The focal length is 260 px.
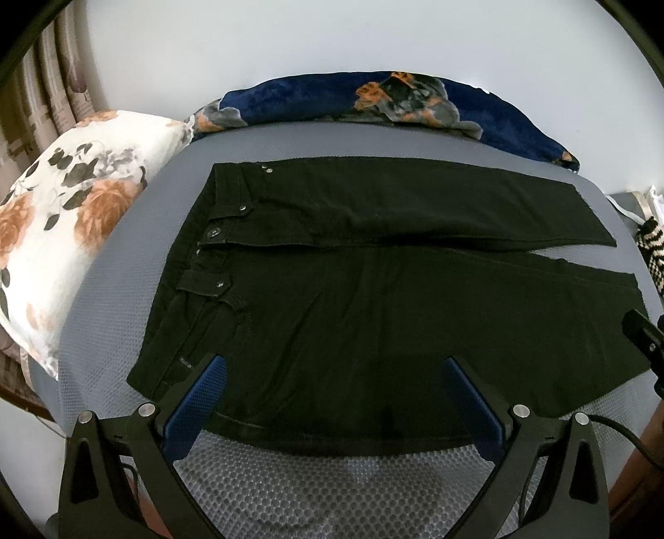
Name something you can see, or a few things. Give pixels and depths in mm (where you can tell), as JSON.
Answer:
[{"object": "grey mesh-covered bed", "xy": [324, 489]}, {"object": "dark blue floral blanket", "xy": [374, 95], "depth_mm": 422}]

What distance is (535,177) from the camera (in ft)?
1.249

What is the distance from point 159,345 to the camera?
0.687 feet

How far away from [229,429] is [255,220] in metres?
0.237

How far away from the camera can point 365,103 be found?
437 millimetres

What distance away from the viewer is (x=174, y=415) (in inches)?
2.50

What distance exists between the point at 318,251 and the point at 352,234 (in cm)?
4.4

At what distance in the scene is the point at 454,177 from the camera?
35.6 centimetres

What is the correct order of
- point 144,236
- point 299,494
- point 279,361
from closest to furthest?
point 299,494 < point 279,361 < point 144,236

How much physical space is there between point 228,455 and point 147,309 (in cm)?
18.3

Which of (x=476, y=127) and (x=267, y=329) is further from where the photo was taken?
(x=476, y=127)

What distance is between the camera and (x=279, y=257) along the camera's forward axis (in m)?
0.271

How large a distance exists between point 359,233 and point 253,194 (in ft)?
0.540

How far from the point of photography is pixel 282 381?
0.199 metres

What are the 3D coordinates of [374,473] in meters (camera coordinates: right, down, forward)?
(0.030, 0.143, 0.147)

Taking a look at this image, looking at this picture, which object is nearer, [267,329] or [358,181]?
[267,329]

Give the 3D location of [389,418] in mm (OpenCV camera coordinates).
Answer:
(44, 109, 177)

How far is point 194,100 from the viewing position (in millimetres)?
507
